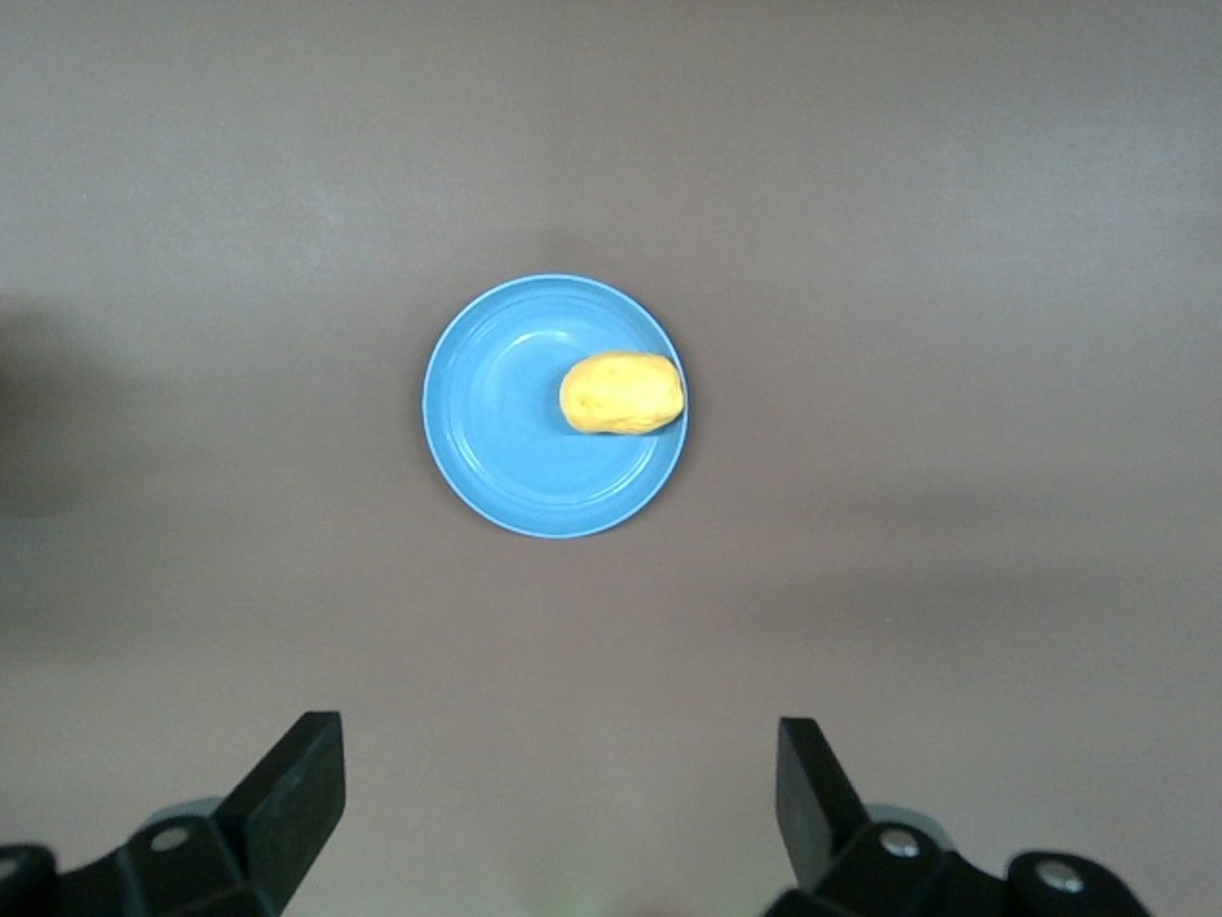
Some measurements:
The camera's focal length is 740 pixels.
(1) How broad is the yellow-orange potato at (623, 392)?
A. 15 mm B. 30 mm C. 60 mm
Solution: C
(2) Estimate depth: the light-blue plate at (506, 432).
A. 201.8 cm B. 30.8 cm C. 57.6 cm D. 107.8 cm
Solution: C
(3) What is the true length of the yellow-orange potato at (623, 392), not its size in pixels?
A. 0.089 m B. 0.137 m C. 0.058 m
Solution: A
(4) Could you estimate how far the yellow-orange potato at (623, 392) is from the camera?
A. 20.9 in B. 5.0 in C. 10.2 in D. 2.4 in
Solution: A
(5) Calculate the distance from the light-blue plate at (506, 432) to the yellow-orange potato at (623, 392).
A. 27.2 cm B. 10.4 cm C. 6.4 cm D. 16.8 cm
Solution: B
